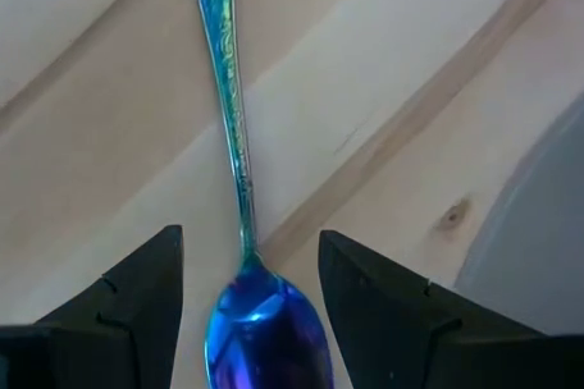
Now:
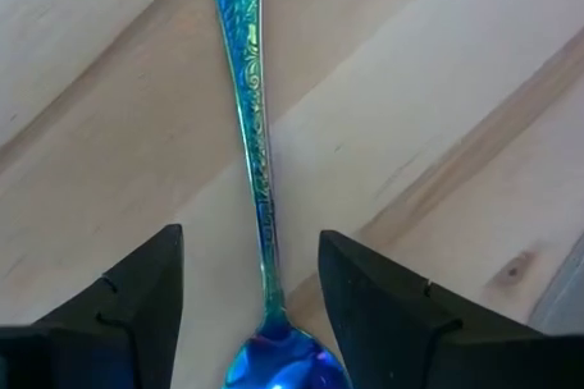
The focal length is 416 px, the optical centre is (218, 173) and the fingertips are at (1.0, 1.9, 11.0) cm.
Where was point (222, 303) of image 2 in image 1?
[203, 252]
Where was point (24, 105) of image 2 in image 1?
[17, 74]
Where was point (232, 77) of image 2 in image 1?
[209, 47]
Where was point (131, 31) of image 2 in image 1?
[118, 3]
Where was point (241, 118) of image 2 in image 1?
[218, 84]
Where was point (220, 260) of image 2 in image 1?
[199, 212]
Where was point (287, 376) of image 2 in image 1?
[265, 307]
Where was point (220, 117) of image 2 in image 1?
[197, 83]
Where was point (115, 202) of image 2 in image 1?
[103, 165]
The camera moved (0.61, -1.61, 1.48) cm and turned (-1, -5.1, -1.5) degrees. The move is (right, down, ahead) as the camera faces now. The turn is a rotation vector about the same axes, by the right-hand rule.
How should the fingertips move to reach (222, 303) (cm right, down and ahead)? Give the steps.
Match in image 1: (203, 252)
Lens distortion: small
Corrected for the turn = (203, 252) rotated by (1, 5.1, 1.5) degrees = (238, 245)
Parallax in y = 245 - 303 = -58 px
Pixels from centre = 245 - 173 = 72 px
Depth = (focal length * move down - pixels from centre * move ahead) / parallax = (416 * (-1.61) - 72 * 1.48) / (-58) = (-669.76 - 106.56) / (-58) = -776.32 / (-58) = 13.4 cm
Right of the camera = (x - centre x) * depth / focal length = (222 - 218) * 13.4 / 416 = 0.1 cm
Down from the camera = (y - centre y) * depth / focal length = (303 - 173) * 13.4 / 416 = 4.2 cm
From the fingertips = (right, down, depth) - fingertips = (0.1, 4.2, 13.4) - (1.0, 1.9, 11.0) = (-0.9, 2.3, 2.4) cm
If I closed now, would that point be between the fingertips? no
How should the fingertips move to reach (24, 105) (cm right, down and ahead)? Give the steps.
Match in image 1: (17, 74)
Lens distortion: small
Corrected for the turn = (17, 74) rotated by (1, 5.1, 1.5) degrees = (63, 66)
Parallax in x = 63 - 24 = 39 px
Pixels from centre = 63 - 218 = -155 px
Depth = (focal length * move right - pixels from centre * move ahead) / parallax = (416 * 0.61 - (-155) * 1.48) / 39 = (253.76 - (-229.4)) / 39 = 483.16 / 39 = 12.4 cm
Right of the camera = (x - centre x) * depth / focal length = (24 - 218) * 12.4 / 416 = -5.8 cm
Down from the camera = (y - centre y) * depth / focal length = (105 - 173) * 12.4 / 416 = -2.0 cm
From the fingertips = (right, down, depth) - fingertips = (-5.8, -2.0, 12.4) - (1.0, 1.9, 11.0) = (-6.8, -3.9, 1.4) cm
If I closed now, would that point be between the fingertips? no
